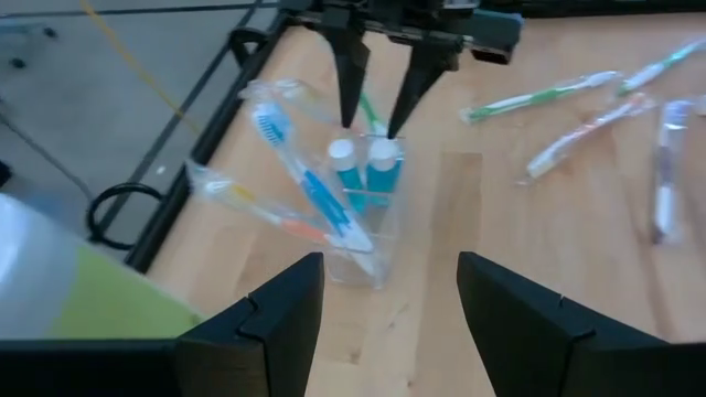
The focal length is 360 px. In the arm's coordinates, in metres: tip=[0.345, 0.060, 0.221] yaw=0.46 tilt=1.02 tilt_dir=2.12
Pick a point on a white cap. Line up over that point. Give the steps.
White cap: pixel (342, 148)
Where the gripper would land: (411, 396)
Error right in the image ≈ -0.041 m
Error up in the image ≈ 0.181 m
Image right, in the arm's axes = (cos(yaw), sin(yaw)) = (cos(0.46), sin(0.46)) = (0.896, 0.444)
Image up, in the arm's axes = (-sin(yaw), cos(yaw)) = (-0.444, 0.896)
Move = error right · image right + error up · image up = -0.041 · (0.896, 0.444) + 0.181 · (-0.444, 0.896) = (-0.117, 0.144) m
New position = tip + move = (0.345, 0.060) + (-0.117, 0.144) = (0.228, 0.204) m
Distance to move = √((-0.117)² + 0.144²) = 0.186 m
Lined up before the move (within 0.02 m)? 0.186 ≥ 0.02, so no
